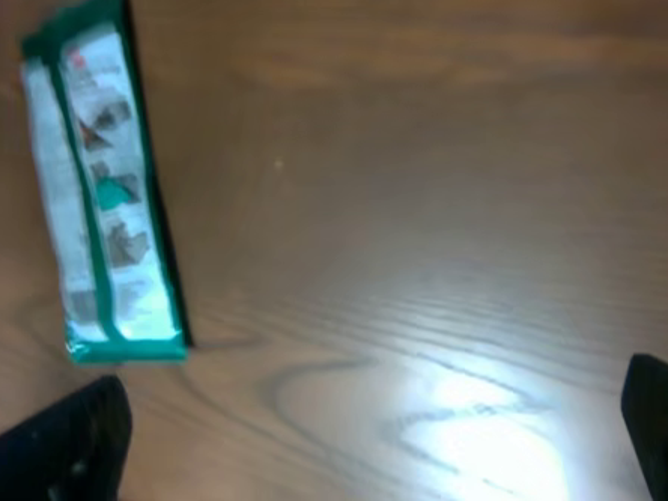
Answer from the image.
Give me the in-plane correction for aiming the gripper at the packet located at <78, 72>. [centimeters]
left by 22.7, up by 2.4

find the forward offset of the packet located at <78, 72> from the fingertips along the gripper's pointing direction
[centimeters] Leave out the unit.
32.5

